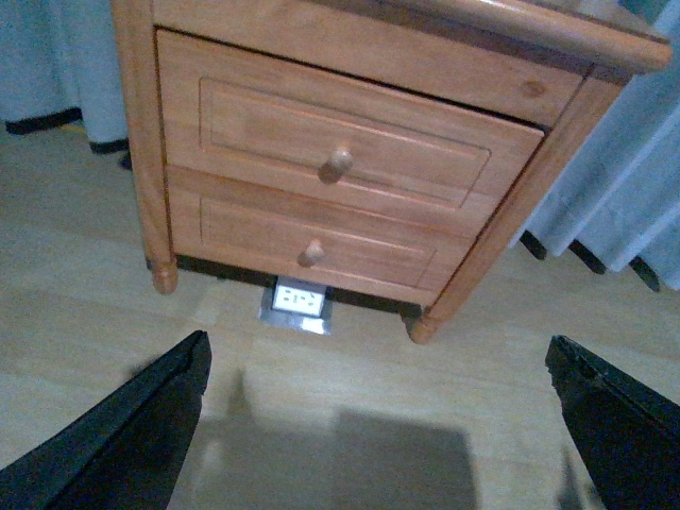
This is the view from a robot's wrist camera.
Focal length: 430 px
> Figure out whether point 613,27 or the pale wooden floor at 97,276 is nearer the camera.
Point 613,27
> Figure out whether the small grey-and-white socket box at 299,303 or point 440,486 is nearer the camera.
Point 440,486
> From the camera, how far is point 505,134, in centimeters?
Around 40.4 cm
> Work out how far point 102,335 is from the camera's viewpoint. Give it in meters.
Around 0.595 m
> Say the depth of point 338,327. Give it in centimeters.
Around 69.7 cm
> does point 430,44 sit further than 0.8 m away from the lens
No
